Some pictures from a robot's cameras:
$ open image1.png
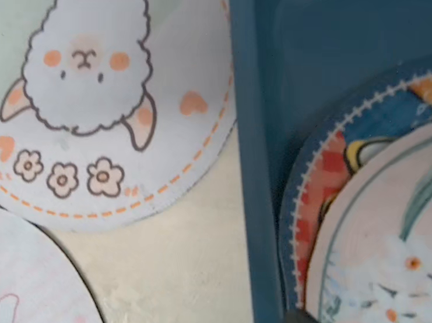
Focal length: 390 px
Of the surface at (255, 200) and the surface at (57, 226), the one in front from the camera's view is the surface at (255, 200).
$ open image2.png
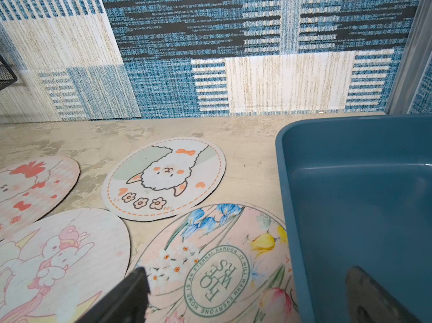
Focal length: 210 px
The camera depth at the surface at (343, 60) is 38.4 centimetres.
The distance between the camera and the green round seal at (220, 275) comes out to 21.1 centimetres.
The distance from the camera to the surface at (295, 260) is 13.3 centimetres.
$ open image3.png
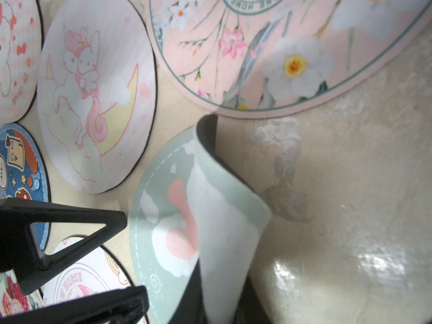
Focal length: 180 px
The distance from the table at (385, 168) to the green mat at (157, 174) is 14.6 centimetres.
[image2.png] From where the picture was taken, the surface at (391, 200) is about 23.1 centimetres away.
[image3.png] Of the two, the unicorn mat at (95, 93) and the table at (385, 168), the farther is the unicorn mat.
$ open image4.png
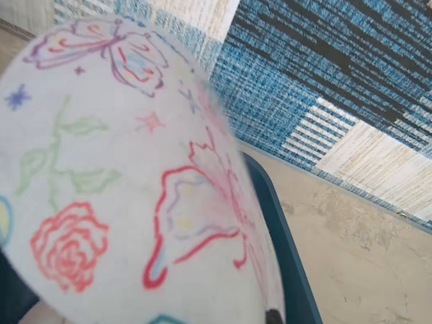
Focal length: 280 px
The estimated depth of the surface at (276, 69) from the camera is 36.5 centimetres.
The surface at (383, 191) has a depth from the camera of 46.7 centimetres.
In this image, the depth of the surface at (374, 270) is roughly 38.3 centimetres.
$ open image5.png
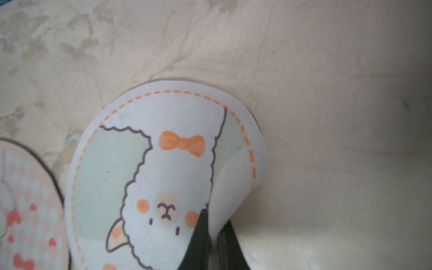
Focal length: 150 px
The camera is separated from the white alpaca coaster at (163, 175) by 11.1 centimetres.
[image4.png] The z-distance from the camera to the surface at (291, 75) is 36.6 centimetres.
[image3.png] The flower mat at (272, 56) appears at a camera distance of 10.7 centimetres.
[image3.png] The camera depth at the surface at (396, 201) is 8.7 centimetres.
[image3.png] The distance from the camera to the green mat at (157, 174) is 15.1 centimetres.
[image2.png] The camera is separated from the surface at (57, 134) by 50.5 centimetres.
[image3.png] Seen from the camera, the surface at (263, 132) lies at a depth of 11.2 centimetres.
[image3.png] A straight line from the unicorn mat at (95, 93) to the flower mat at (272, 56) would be 16.5 centimetres long.
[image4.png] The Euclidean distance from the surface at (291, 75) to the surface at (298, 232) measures 19.6 centimetres.
